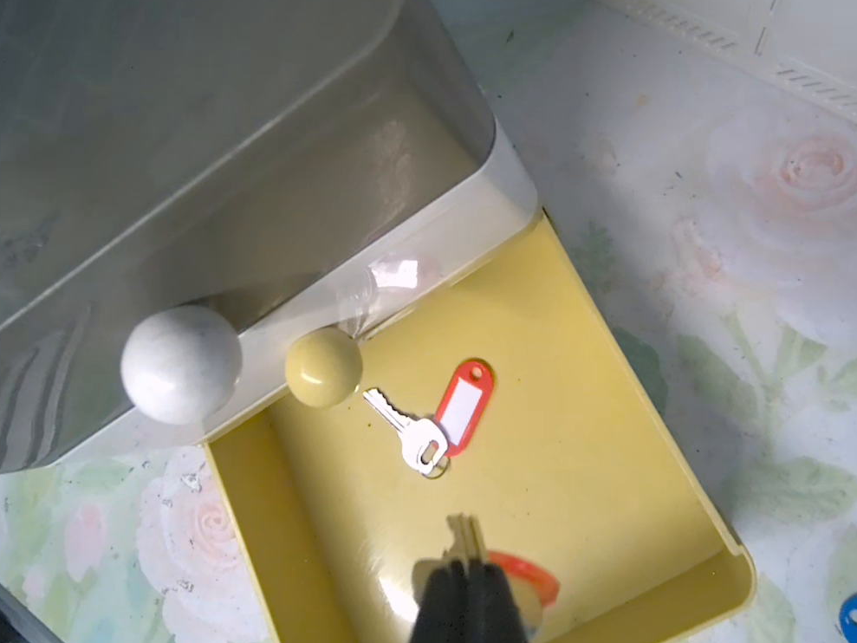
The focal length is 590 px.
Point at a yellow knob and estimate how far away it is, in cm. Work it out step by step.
Pixel: (326, 361)
Endpoints: (287, 381), (361, 354)
Apparent span = sqrt((361 - 287)**2 + (381 - 354)**2) = 79 px
Physical span ~ 2.8 cm
Depth = focal length * physical span / apparent span = 590 * 2.8 / 79 = 20.9 cm
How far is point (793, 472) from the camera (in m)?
0.264
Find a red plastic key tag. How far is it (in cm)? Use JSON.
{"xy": [470, 386], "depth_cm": 30.7}
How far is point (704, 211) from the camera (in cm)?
29.2
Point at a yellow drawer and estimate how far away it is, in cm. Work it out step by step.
Pixel: (574, 481)
Endpoints: (274, 633), (652, 406)
Apparent span = sqrt((652 - 274)**2 + (633 - 406)**2) = 441 px
Physical span ~ 20.0 cm
Depth = focal length * physical span / apparent span = 590 * 20.0 / 441 = 26.8 cm
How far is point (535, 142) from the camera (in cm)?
32.1
